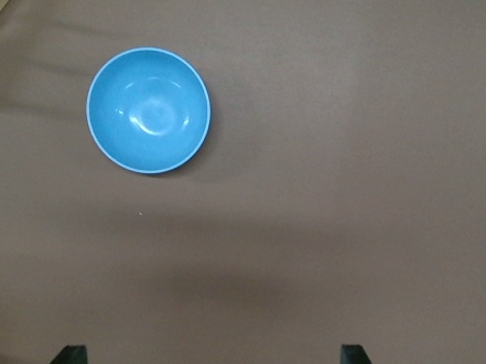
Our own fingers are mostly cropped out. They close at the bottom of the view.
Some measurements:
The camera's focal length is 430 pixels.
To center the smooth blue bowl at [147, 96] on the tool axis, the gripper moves 4.0 inches to the left and 5.7 inches up.
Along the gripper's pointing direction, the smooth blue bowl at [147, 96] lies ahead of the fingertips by 13.5 inches.
